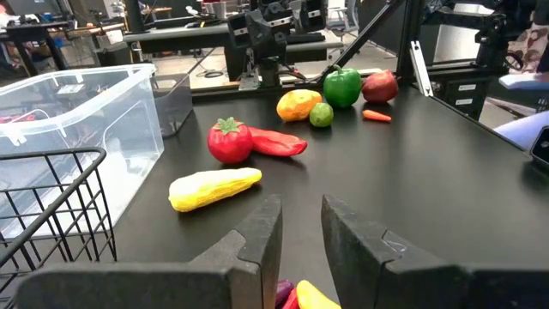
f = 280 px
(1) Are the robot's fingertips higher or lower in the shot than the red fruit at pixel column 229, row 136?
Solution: The robot's fingertips are lower in the shot.
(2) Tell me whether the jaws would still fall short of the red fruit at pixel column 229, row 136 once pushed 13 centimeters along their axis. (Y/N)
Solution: Y
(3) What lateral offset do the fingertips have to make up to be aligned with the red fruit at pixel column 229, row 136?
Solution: Best guess: 82 millimeters left.
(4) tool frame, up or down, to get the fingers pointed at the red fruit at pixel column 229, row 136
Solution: Go down.
